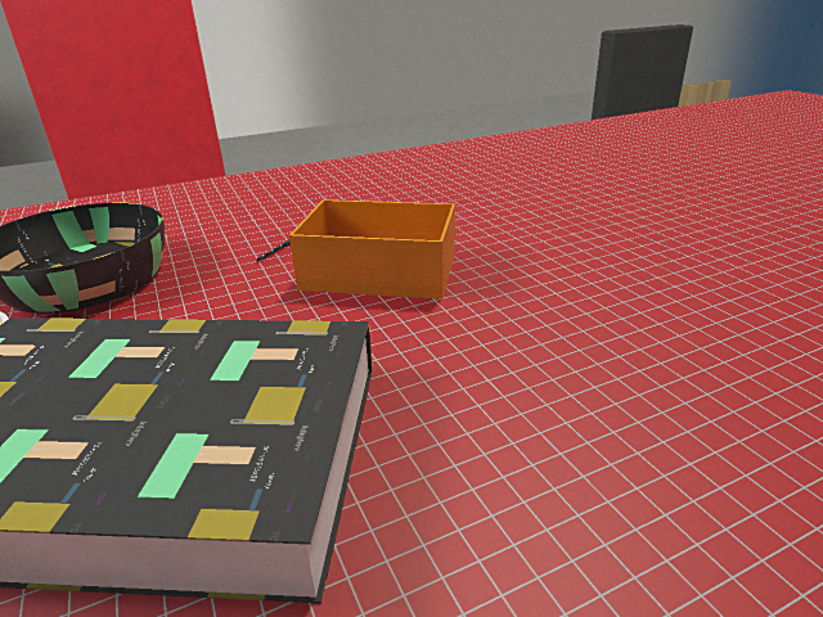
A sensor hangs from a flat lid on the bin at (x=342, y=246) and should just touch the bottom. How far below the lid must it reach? 37 mm
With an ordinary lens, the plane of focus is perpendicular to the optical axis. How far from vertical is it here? 30°
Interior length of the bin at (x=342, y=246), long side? 93 mm
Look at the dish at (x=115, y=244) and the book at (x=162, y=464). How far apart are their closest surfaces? 48 mm
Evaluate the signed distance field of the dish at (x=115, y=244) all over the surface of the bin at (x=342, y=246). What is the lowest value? 97 mm
